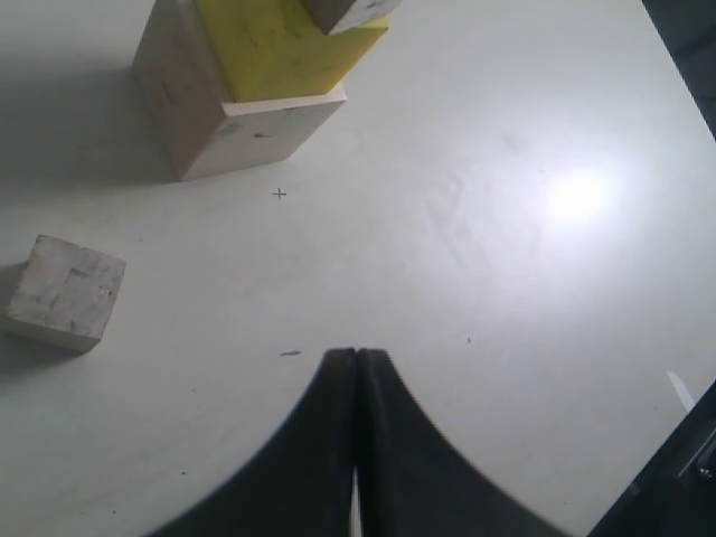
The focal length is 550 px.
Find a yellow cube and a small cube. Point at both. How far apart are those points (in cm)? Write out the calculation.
Yellow cube: at (274, 55), depth ~ 24.5 cm
Small cube: at (63, 299), depth ~ 24.1 cm
Difference in the image plane ~ 14.1 cm
Depth difference = 24.5 - 24.1 = 0.4 cm
Total distance = sqrt(difference in the image plane**2 + depth difference**2) = sqrt(14.1**2 + 0.4**2) = 14.1 cm
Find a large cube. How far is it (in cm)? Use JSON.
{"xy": [215, 134], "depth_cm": 28.6}
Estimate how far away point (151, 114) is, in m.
0.33
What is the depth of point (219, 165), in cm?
33.2
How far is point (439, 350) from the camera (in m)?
0.40
